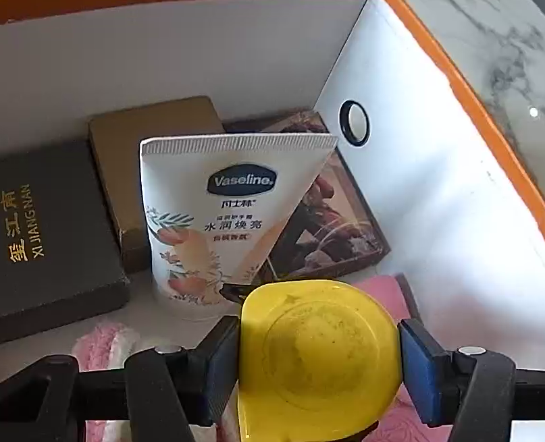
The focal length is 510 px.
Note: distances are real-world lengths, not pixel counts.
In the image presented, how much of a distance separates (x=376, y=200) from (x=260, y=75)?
0.08m

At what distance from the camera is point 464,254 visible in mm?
199

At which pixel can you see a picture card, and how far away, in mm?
[329, 224], 240 mm

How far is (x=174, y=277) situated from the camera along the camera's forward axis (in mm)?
189

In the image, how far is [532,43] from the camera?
17.59 inches

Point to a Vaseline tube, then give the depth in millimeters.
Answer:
(227, 224), 168 millimeters

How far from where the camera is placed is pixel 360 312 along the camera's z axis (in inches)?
5.71

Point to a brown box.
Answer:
[144, 119]

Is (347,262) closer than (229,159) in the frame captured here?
No

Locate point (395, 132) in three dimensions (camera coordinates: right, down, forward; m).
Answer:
(0.055, -0.040, 0.222)

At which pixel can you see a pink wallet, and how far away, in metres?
(403, 433), 0.197 metres

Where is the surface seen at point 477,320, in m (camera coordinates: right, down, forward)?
(0.087, 0.043, 0.200)

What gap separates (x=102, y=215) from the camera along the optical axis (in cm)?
20.2

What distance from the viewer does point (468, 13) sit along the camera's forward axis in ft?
1.42

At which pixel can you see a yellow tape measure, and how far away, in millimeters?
(319,359), 140 millimeters

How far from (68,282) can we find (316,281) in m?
0.10

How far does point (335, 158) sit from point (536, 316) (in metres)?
0.13

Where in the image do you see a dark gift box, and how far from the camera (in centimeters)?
(32,244), 18.7 centimeters

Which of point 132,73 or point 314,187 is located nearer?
point 132,73

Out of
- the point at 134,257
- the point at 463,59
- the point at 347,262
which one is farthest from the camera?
the point at 463,59

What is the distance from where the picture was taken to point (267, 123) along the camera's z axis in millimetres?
263

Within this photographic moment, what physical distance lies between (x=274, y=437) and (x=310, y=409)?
0.044ft

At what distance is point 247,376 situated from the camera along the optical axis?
0.457ft
